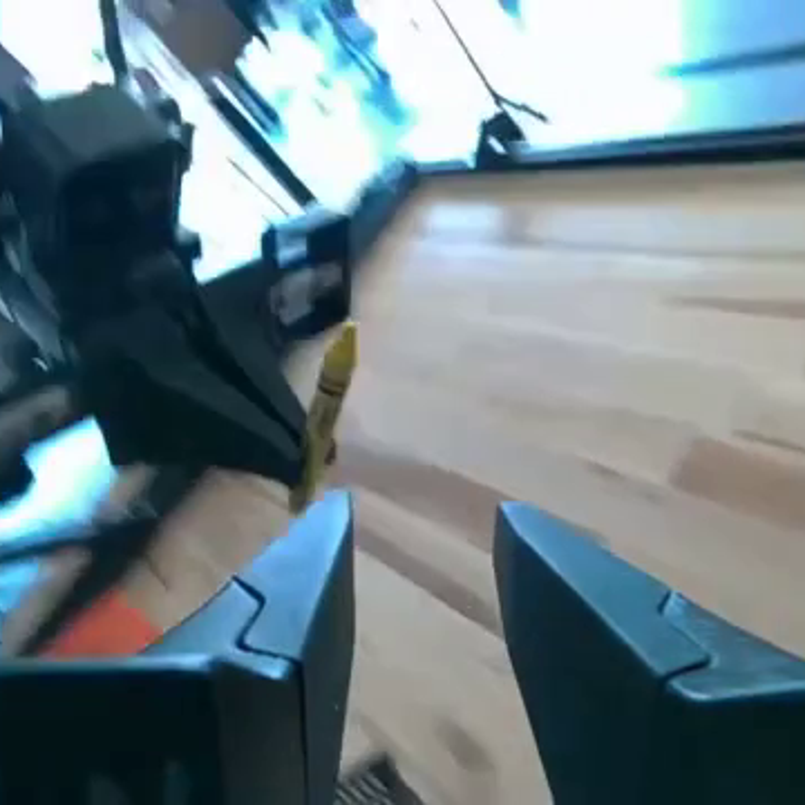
<question>Within 3.2 centimeters, is the end effector aimed at the yellow crayon located at x=338, y=367?</question>
<answer>yes</answer>
<question>Along the gripper's pointing direction, how far is the fingertip plane from the yellow crayon located at x=338, y=367? I need it in cm.</question>
<answer>8.4 centimeters</answer>
